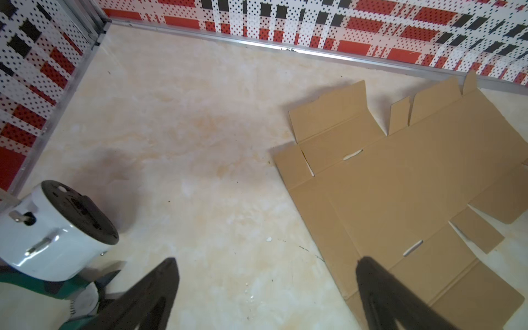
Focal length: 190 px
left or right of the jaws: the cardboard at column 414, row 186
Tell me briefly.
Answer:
Right, judging by the image.
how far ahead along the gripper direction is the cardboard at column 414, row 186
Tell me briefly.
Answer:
About 18.4 centimetres along the axis.
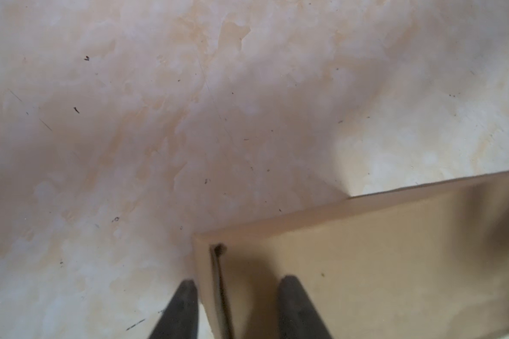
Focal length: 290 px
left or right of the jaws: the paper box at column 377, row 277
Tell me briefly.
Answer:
Right, judging by the image.
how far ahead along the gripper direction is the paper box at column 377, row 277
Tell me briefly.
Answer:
About 0.9 centimetres along the axis.
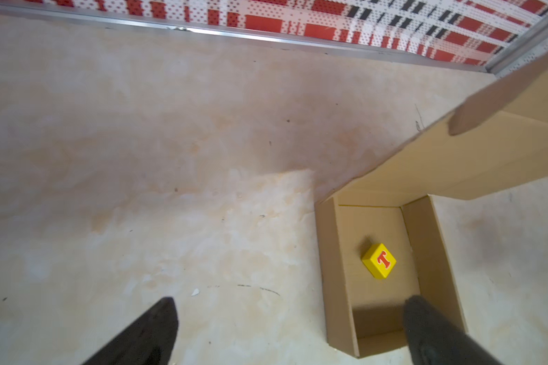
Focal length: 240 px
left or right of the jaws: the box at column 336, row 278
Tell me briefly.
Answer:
Right, judging by the image.
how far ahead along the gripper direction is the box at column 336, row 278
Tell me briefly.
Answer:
About 11.7 centimetres along the axis.
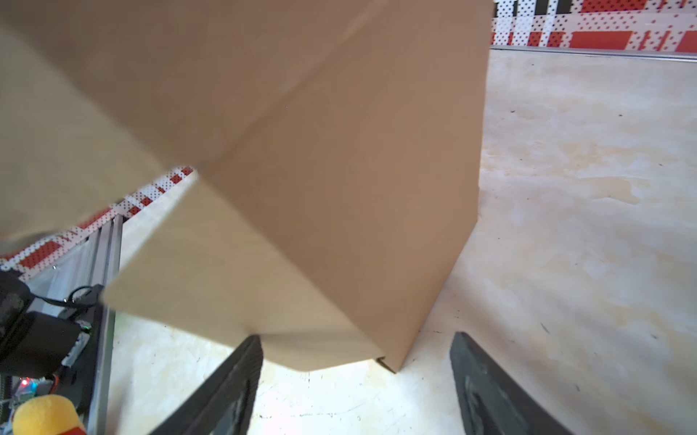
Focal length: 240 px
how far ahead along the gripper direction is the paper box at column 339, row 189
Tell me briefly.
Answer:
About 0.6 centimetres along the axis.
